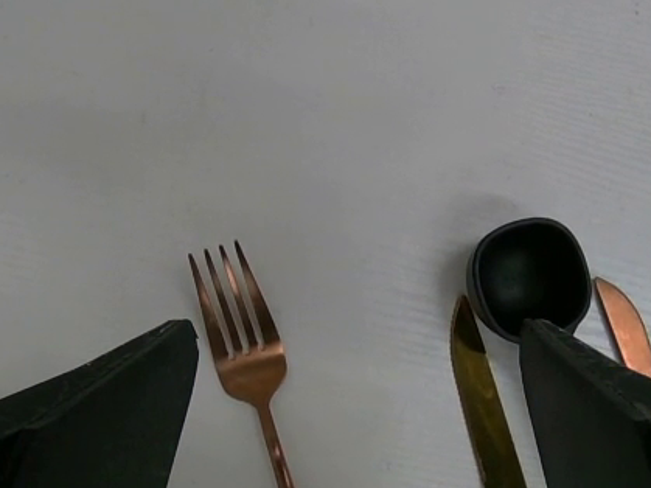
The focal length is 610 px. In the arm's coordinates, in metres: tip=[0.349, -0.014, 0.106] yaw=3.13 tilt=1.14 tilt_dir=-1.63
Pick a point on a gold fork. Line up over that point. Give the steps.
Gold fork: pixel (250, 367)
Where the gripper would land: (339, 366)
Offset right in the image ~ -0.034 m
Offset up in the image ~ 0.000 m
Image right, in the arm's axes = (cos(yaw), sin(yaw)) = (cos(3.13), sin(3.13)) = (-1.000, 0.012)
Image up, in the arm's axes = (-sin(yaw), cos(yaw)) = (-0.012, -1.000)
Move = offset right * image right + offset up * image up = -0.034 * (-1.000, 0.012) + 0.000 * (-0.012, -1.000) = (0.034, 0.000) m
Goal = tip + move = (0.349, -0.014) + (0.034, 0.000) = (0.383, -0.014) m
Length of the move = sqrt(0.034**2 + 0.000**2) = 0.034 m
Lined up before the move (within 0.02 m)? 0.034 >= 0.02, so no
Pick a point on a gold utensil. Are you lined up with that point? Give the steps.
Gold utensil: pixel (626, 324)
Where the gripper would land: (339, 366)
Offset right in the image ~ 0.121 m
Offset up in the image ~ 0.018 m
Image right, in the arm's axes = (cos(yaw), sin(yaw)) = (cos(3.13), sin(3.13)) = (-1.000, 0.012)
Image up, in the arm's axes = (-sin(yaw), cos(yaw)) = (-0.012, -1.000)
Move = offset right * image right + offset up * image up = 0.121 * (-1.000, 0.012) + 0.018 * (-0.012, -1.000) = (-0.121, -0.017) m
Goal = tip + move = (0.349, -0.014) + (-0.121, -0.017) = (0.228, -0.031) m
Length of the move = sqrt((-0.121)**2 + (-0.017)**2) = 0.122 m
Lined up (within 0.02 m)? 0.122 >= 0.02, so no
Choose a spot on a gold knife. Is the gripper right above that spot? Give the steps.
Gold knife: pixel (499, 467)
Where the gripper would land: (339, 366)
Offset right in the image ~ 0.063 m
Offset up in the image ~ -0.038 m
Image right, in the arm's axes = (cos(yaw), sin(yaw)) = (cos(3.13), sin(3.13)) = (-1.000, 0.012)
Image up, in the arm's axes = (-sin(yaw), cos(yaw)) = (-0.012, -1.000)
Move = offset right * image right + offset up * image up = 0.063 * (-1.000, 0.012) + (-0.038) * (-0.012, -1.000) = (-0.063, 0.039) m
Goal = tip + move = (0.349, -0.014) + (-0.063, 0.039) = (0.286, 0.025) m
Length of the move = sqrt((-0.063)**2 + 0.039**2) = 0.074 m
Lined up (within 0.02 m)? 0.074 >= 0.02, so no
